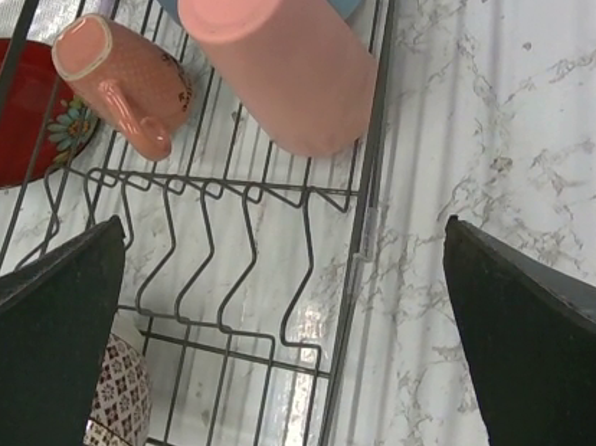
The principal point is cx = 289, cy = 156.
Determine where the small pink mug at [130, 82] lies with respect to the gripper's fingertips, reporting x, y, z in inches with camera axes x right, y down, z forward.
-3.9, -2.7, 8.3
